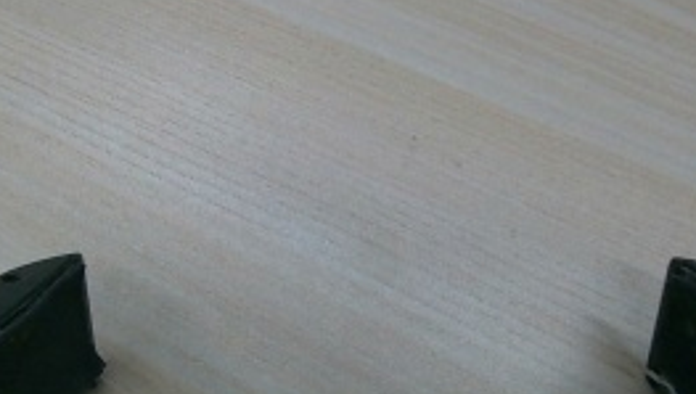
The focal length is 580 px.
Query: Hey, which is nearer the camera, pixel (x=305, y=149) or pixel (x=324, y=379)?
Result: Of pixel (x=305, y=149) and pixel (x=324, y=379), nearest the camera position is pixel (x=324, y=379).
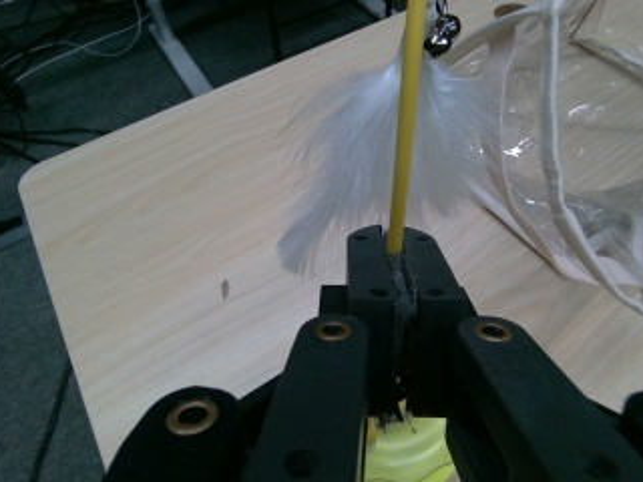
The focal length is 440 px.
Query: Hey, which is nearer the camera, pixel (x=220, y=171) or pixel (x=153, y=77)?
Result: Of pixel (x=220, y=171) and pixel (x=153, y=77), nearest the camera position is pixel (x=220, y=171).
